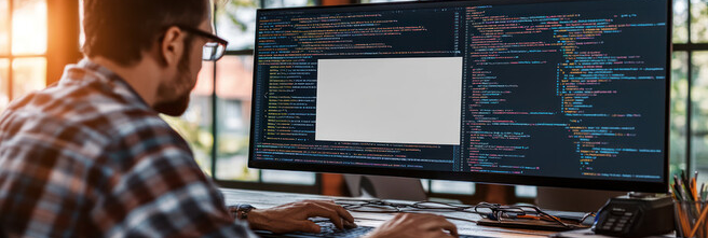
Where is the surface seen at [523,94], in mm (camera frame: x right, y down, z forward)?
(322, -47, 1211)

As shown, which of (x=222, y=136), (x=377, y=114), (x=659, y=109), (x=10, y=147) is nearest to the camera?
(x=10, y=147)

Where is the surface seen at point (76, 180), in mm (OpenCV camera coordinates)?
(-311, 69, 721)

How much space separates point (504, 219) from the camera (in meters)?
1.28

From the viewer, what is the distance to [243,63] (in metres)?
3.96

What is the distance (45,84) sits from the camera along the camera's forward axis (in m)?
4.30

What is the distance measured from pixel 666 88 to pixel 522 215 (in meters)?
0.37

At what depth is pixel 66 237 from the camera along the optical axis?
0.73m

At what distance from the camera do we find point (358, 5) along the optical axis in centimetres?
136

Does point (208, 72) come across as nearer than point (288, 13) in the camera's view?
No

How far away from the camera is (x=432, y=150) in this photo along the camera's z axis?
4.24 ft

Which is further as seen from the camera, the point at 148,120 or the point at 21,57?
the point at 21,57

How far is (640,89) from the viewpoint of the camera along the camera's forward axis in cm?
113

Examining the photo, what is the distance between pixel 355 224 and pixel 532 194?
91.1 inches

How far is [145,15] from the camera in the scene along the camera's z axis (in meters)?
0.92

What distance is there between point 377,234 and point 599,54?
534mm

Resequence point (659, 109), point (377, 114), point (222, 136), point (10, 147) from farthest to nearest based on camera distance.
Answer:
point (222, 136), point (377, 114), point (659, 109), point (10, 147)

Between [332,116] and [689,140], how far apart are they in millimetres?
2419

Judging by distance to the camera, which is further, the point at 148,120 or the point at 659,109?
the point at 659,109

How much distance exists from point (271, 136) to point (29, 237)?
741mm

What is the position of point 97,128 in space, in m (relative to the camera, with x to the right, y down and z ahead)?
(-0.30, 0.01, 0.74)

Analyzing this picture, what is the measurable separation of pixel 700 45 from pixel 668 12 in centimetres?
227

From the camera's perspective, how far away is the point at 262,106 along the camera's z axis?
4.75 feet
